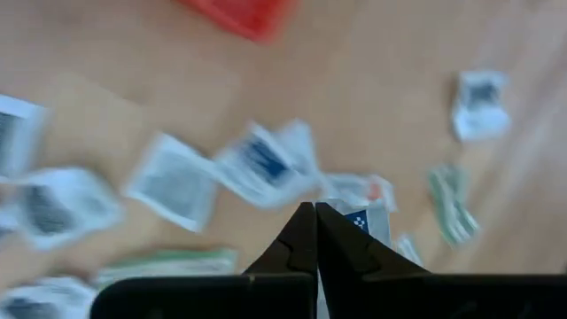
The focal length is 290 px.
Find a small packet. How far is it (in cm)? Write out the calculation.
Location: (172, 184)
Edge pixels: (142, 162), (213, 203)
Size in the image = sqrt((213 - 142)^2 + (203 - 162)^2) = 82 px
True size ≈ 5.3 cm
Depth = focal length * true size / size in the image = 290 * 5.3 / 82 = 18.7 cm
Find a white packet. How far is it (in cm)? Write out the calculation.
Location: (22, 114)
Edge pixels: (23, 101), (23, 173)
Size in the image = 173 - 101 = 72 px
True size ≈ 4.2 cm
Depth = focal length * true size / size in the image = 290 * 4.2 / 72 = 16.9 cm
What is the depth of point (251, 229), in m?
0.21
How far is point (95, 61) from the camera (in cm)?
17.1
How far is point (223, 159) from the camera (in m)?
0.20
